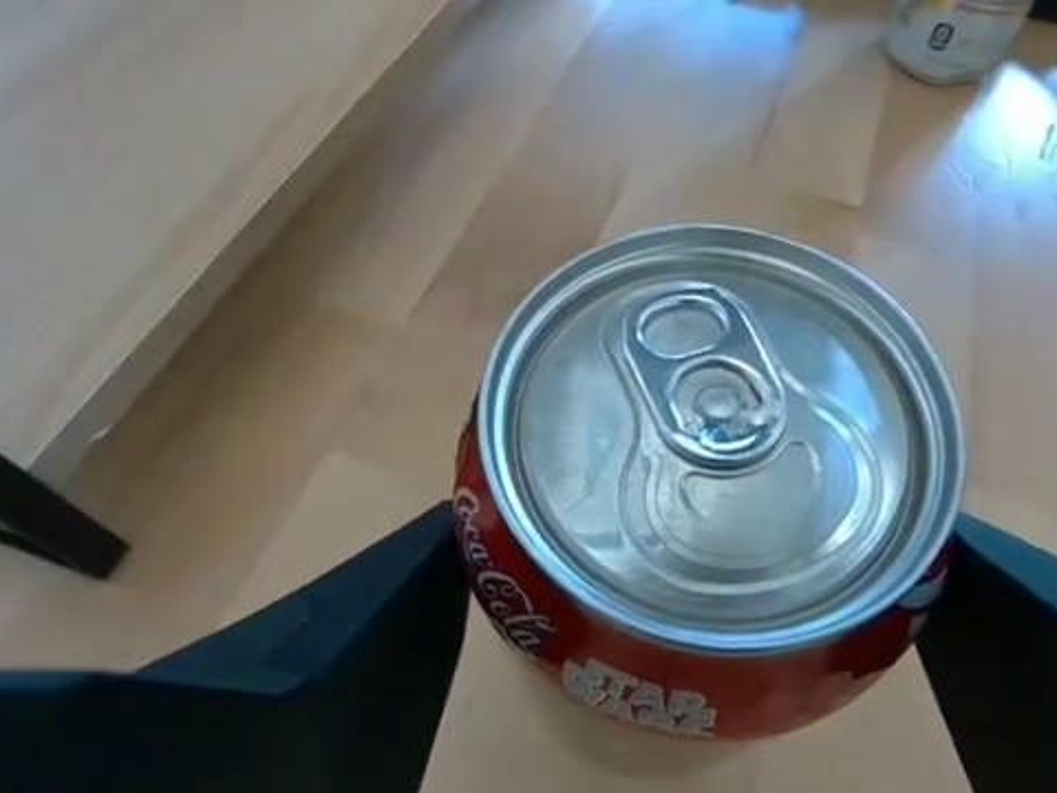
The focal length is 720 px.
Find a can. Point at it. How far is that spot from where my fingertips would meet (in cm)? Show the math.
Where the fingertips would meet: at (668, 530), depth ~ 11.0 cm
Can: at (711, 478), depth ~ 8.1 cm
Forward = object depth - fingertip depth = 8.1 - 11.0 = -2.9 cm
Right of the fingertips ~ 0.2 cm
Down from the fingertips ~ -1.1 cm
Distance = sqrt(forward**2 + right**2 + down**2) = sqrt((-2.9)**2 + 0.2**2 + (-1.1)**2) = 3.1 cm
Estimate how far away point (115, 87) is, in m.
0.228
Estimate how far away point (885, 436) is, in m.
0.085
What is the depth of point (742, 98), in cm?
32.1
